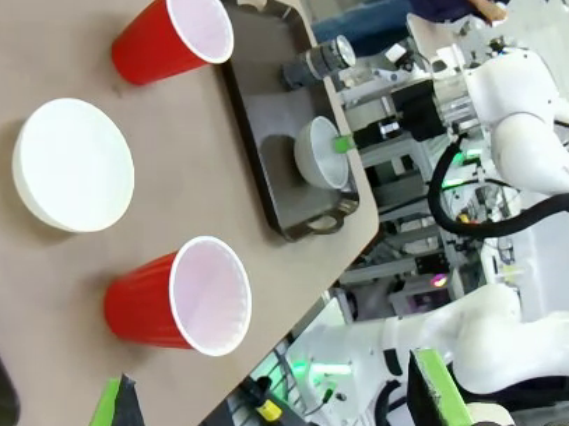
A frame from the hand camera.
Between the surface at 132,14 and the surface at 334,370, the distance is 69.3 cm.
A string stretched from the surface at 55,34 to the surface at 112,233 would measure 20.6 cm.
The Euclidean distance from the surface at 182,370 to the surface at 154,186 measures 19.5 cm.
